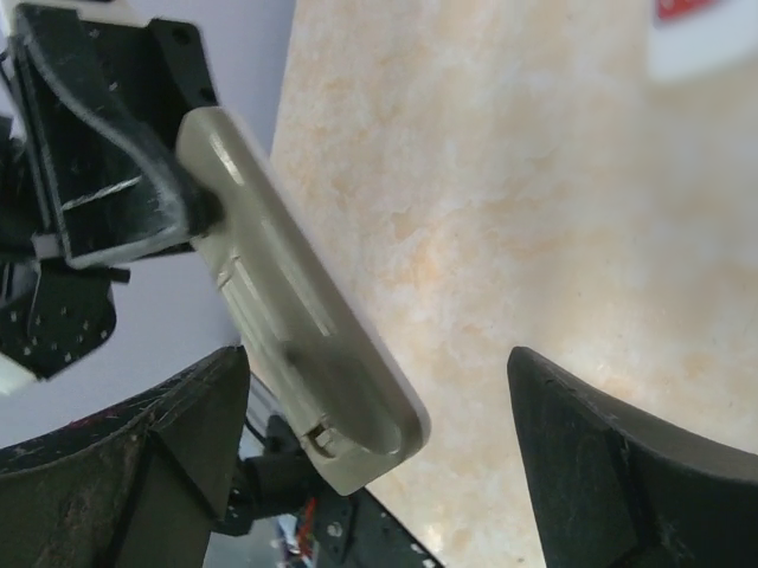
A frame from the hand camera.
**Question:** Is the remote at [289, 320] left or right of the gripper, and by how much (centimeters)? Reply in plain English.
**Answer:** Estimate: 2.5 cm to the left.

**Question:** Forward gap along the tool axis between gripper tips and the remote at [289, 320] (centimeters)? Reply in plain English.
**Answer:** 0.9 cm from the fingertips.

